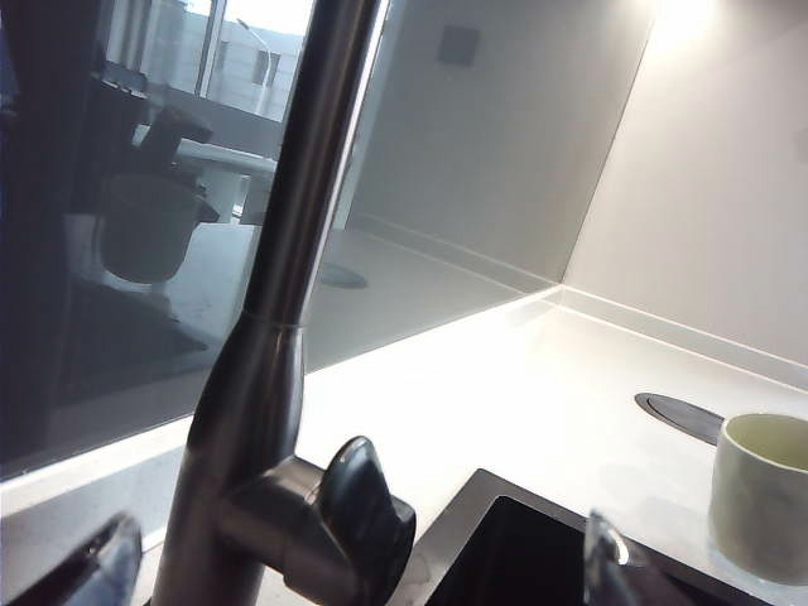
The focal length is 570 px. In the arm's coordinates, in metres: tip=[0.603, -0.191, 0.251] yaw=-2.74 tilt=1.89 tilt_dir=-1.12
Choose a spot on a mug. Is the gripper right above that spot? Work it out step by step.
Mug: at (761, 493)
Where the gripper would land: below the picture
Offset right in the picture ≈ 0.269 m
Offset up in the picture ≈ 0.273 m
Picture right, in the arm's axes = (cos(yaw), sin(yaw)) = (cos(-2.74), sin(-2.74)) = (-0.920, -0.391)
Picture up, in the arm's axes = (-sin(yaw), cos(yaw)) = (0.391, -0.920)
Move = offset right × picture right + offset up × picture up = 0.269 × (-0.920, -0.391) + 0.273 × (0.391, -0.920) = (-0.141, -0.356) m
Target = tip + move = (0.603, -0.191) + (-0.141, -0.356) = (0.462, -0.547) m
Distance to move = √((-0.141)² + (-0.356)²) = 0.383 m
Lined up (within 0.02 m)? 0.383 ≥ 0.02, so no
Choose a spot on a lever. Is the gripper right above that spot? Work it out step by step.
Lever: at (360, 511)
Where the gripper would land: below the picture
Offset right in the picture ≈ 0.000 m
Offset up in the picture ≈ 0.056 m
Picture right, in the arm's axes = (cos(yaw), sin(yaw)) = (cos(-2.74), sin(-2.74)) = (-0.920, -0.391)
Picture up, in the arm's axes = (-sin(yaw), cos(yaw)) = (0.391, -0.920)
Move = offset right × picture right + offset up × picture up = 0.000 × (-0.920, -0.391) + 0.056 × (0.391, -0.920) = (0.022, -0.052) m
Target = tip + move = (0.603, -0.191) + (0.022, -0.052) = (0.625, -0.243) m
Distance to move = √(0.022² + (-0.052)²) = 0.056 m
Lined up (within 0.02 m)? 0.056 ≥ 0.02, so no
